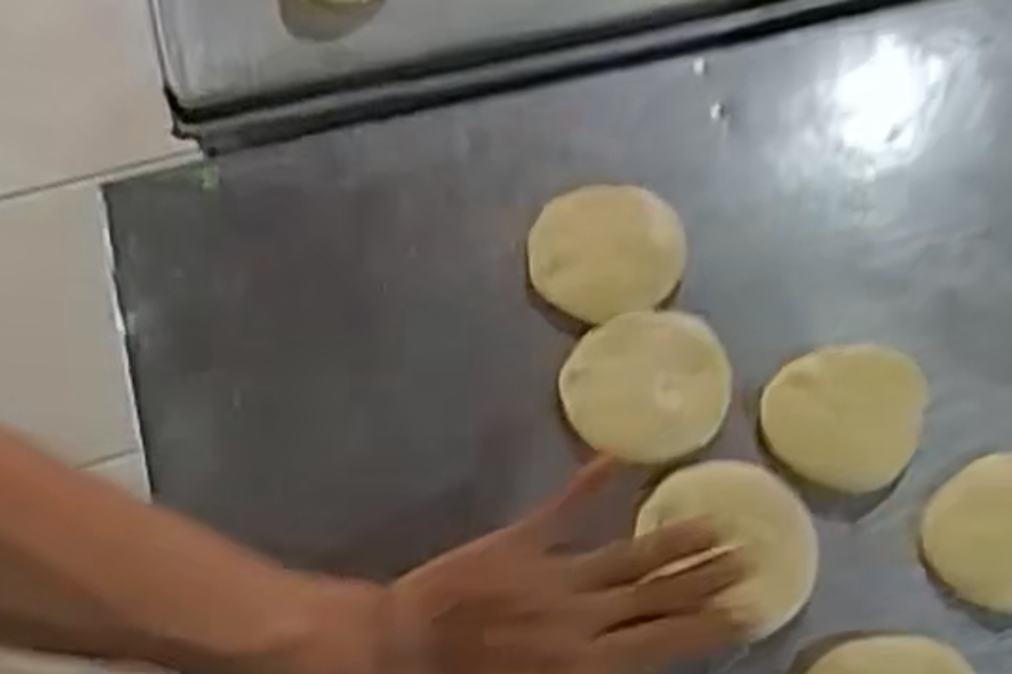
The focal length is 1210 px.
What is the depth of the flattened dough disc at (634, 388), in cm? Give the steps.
Edges: (556, 388), (733, 388)
True span ≈ 8.1 cm
Span in pixels = 733 − 556 = 177 px
Distance from the camera = focal length × true span ÷ span in pixels = 1210 × 8.1 ÷ 177 = 55.4 cm
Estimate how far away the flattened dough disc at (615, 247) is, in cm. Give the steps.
Edges: (525, 256), (687, 256)
True span ≈ 7.9 cm
Span in pixels = 687 − 525 = 162 px
Distance from the camera = focal length × true span ÷ span in pixels = 1210 × 7.9 ÷ 162 = 59.0 cm
